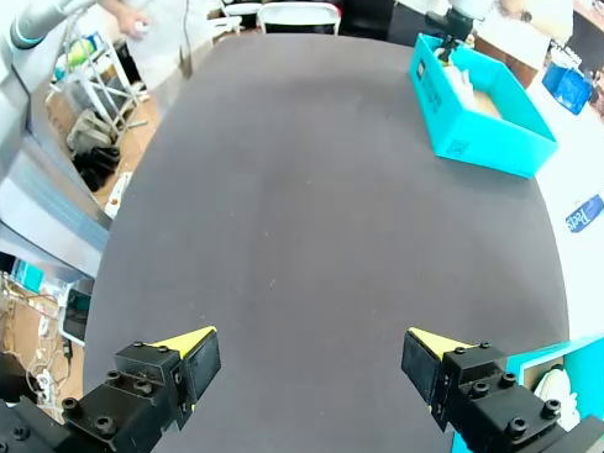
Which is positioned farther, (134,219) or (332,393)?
(134,219)

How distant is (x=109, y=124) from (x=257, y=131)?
1817 mm

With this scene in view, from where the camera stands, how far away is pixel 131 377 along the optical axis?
6.1 cm

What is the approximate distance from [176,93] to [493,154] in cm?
115.1

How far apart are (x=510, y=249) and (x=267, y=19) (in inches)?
59.49

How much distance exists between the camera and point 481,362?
0.198 feet

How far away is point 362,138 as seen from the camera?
0.501 metres

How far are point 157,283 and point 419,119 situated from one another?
2.110 ft

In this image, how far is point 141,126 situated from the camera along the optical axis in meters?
1.682

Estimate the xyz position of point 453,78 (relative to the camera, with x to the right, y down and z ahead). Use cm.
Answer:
(36.0, -36.4, 47.4)

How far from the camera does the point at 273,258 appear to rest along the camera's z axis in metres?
0.391

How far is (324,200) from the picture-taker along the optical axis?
1.429 ft

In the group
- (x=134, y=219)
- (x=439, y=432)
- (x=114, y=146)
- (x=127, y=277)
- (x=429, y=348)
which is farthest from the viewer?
(x=114, y=146)

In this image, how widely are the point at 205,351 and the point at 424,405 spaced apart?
1.163 feet

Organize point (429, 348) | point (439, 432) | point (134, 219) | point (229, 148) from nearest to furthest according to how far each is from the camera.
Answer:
point (429, 348) < point (439, 432) < point (134, 219) < point (229, 148)

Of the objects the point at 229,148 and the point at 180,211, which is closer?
the point at 180,211

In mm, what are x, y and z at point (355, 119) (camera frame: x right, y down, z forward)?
(115, -237, 530)

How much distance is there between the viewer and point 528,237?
39.7 cm

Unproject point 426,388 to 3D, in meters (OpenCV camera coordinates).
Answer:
(0.049, 0.064, 0.080)

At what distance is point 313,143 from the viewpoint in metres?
0.495

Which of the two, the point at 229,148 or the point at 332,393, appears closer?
the point at 332,393

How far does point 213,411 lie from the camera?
0.287 m

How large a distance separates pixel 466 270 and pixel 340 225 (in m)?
0.233
